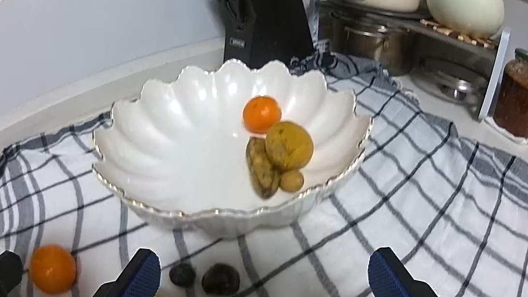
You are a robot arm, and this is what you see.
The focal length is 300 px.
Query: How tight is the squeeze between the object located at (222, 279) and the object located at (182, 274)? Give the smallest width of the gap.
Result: About 1.1cm
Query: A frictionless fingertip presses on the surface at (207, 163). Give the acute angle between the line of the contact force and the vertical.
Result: About 2 deg
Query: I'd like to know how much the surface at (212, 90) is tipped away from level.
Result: About 49 deg
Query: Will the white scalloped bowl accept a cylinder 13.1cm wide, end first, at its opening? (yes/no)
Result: Yes
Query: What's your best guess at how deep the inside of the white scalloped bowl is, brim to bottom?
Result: About 6.5cm
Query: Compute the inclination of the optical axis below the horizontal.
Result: About 36 deg
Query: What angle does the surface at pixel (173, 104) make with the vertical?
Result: About 38 deg
